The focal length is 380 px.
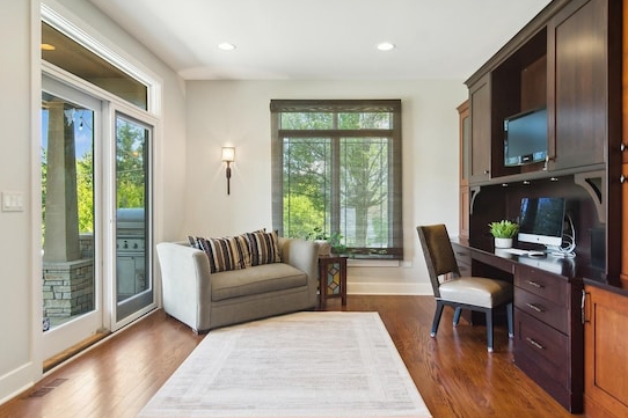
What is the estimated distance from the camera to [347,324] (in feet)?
11.3

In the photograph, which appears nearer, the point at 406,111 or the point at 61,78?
the point at 61,78

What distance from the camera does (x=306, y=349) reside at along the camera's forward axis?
9.40 feet

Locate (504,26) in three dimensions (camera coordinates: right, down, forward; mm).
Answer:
(1648, -1581, 3205)

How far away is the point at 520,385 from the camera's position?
2.31m

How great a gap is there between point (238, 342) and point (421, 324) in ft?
5.44

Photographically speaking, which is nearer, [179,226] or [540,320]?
[540,320]

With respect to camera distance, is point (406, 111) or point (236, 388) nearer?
point (236, 388)

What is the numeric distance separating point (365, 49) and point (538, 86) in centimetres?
160

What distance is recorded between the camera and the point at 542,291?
2.21m

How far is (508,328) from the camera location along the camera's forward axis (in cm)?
330

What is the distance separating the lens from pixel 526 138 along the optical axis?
2.89 meters

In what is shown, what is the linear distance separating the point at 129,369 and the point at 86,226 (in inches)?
49.6

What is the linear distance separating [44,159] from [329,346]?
247 centimetres

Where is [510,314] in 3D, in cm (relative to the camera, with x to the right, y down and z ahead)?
(156, 84, 294)

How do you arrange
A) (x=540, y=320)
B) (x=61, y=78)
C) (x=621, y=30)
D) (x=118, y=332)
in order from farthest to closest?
(x=118, y=332), (x=61, y=78), (x=540, y=320), (x=621, y=30)

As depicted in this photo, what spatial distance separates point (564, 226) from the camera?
2.82 metres

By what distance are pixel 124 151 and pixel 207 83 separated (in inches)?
64.7

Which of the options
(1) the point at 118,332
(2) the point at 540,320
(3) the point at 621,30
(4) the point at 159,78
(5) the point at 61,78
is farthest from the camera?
(4) the point at 159,78

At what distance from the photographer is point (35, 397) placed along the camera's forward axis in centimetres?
222

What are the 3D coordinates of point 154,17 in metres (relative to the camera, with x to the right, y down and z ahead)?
(-1.32, -1.58, 3.15)

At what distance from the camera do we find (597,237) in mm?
2120

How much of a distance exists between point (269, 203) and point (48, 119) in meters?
2.47
